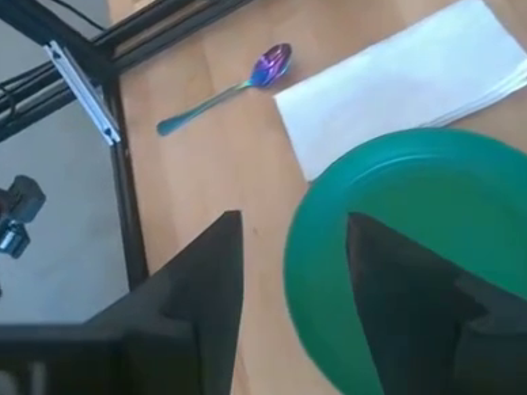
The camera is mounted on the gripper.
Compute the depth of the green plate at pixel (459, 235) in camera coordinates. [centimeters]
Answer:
That's 39.2cm.
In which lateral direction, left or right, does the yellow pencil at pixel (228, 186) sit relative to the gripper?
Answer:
There isn't a yellow pencil in this view.
